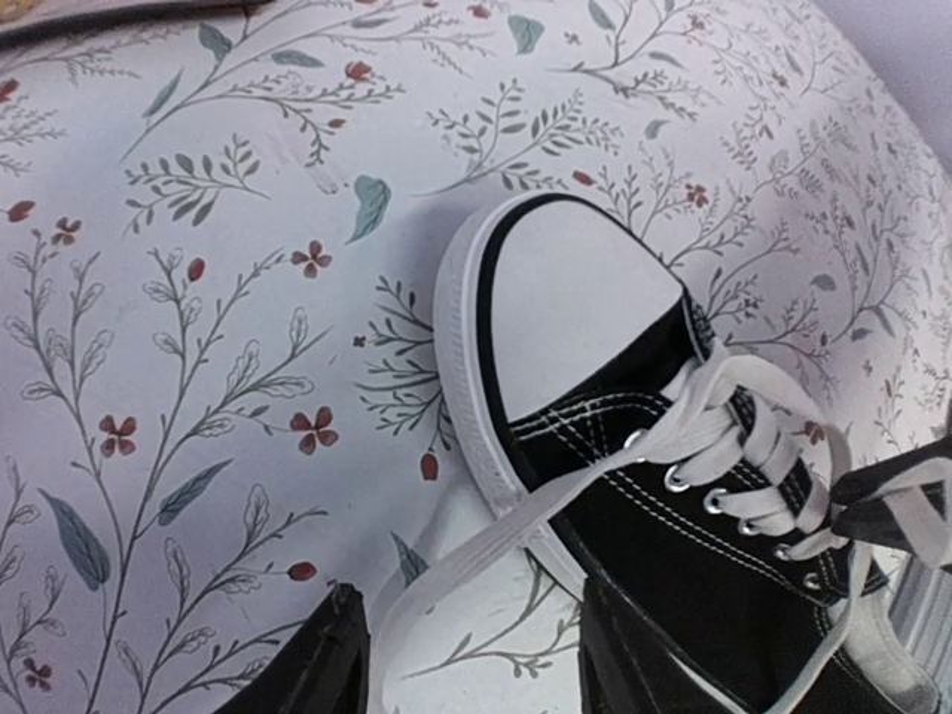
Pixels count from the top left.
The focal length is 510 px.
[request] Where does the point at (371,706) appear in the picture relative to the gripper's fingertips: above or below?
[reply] below
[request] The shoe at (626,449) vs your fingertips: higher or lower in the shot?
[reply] higher
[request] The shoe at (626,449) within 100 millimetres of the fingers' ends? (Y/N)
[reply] Y
